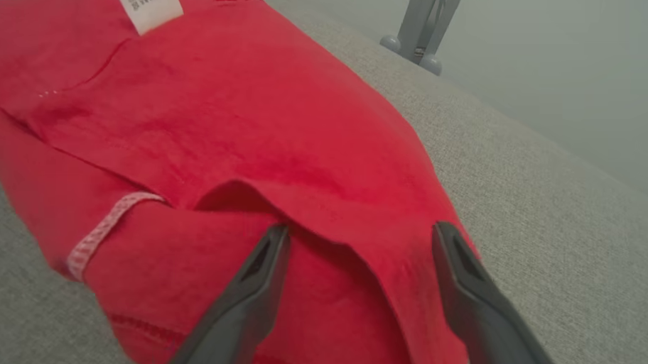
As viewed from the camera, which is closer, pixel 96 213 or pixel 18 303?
pixel 96 213

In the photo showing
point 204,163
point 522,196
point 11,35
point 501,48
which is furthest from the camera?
point 501,48

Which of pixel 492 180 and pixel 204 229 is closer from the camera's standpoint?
pixel 204 229

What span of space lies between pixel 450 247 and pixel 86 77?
0.514 ft

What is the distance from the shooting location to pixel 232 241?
10.8cm

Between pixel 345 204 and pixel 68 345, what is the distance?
11.9cm

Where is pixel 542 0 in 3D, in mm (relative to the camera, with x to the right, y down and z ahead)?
(294, -247, 456)

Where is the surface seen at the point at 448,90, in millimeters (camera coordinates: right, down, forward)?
(113, -84, 316)

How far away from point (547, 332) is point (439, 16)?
523 millimetres

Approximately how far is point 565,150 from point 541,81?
0.905ft

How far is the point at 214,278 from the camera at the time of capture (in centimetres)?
10.5

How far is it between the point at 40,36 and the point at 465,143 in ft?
0.837

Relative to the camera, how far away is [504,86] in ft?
1.806

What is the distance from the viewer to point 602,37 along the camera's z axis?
17.10 inches

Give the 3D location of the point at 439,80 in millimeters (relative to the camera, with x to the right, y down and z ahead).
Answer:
(108, -96, 327)

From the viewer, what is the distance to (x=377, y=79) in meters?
0.293

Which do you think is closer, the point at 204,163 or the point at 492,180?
the point at 204,163

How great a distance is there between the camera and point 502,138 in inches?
10.99

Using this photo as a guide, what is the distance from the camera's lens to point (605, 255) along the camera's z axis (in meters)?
0.210

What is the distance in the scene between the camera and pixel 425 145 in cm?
24.4

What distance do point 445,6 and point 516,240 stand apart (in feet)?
1.518

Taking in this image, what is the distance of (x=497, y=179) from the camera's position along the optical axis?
0.238m

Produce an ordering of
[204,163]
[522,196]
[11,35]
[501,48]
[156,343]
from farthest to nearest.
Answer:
[501,48] > [522,196] > [11,35] > [204,163] > [156,343]
